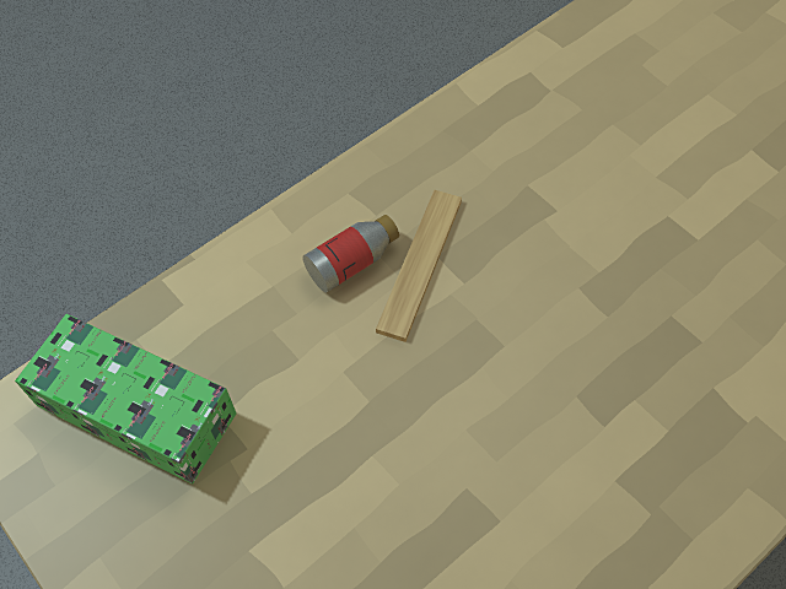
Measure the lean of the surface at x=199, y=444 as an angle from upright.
About 0°.

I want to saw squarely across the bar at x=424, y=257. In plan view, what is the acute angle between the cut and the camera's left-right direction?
About 21°.

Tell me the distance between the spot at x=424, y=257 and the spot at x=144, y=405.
About 33.9 cm.

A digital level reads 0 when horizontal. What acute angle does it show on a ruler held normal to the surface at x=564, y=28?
About 90°.

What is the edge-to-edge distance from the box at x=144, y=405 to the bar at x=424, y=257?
About 16.8 cm.

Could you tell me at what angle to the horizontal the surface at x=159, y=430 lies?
About 0°.

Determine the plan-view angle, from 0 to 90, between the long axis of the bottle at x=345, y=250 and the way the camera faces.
About 54°.

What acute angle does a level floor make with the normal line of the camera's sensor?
About 60°.

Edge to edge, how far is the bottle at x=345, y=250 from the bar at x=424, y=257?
About 1.6 cm.

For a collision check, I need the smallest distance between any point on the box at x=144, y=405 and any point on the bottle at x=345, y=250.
About 16.0 cm.

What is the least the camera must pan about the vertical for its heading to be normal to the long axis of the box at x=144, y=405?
About 26°.

